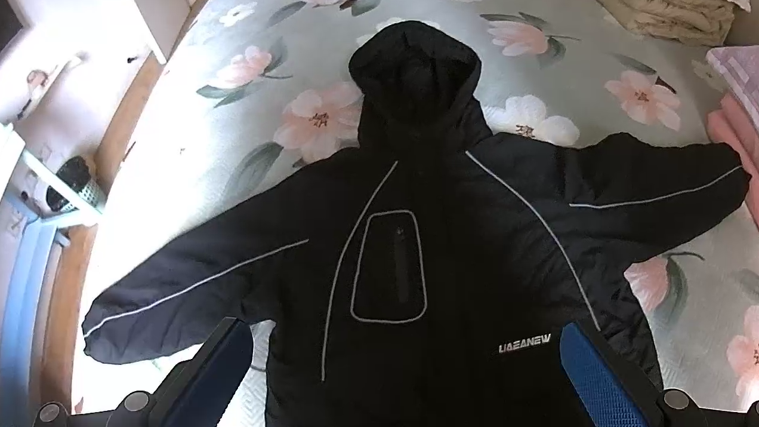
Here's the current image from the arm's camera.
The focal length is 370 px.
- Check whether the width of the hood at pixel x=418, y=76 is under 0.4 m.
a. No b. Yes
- b
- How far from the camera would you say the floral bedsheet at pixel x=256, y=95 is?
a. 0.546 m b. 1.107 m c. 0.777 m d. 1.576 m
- c
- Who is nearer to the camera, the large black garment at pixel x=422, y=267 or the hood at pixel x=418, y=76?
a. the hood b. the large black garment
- b
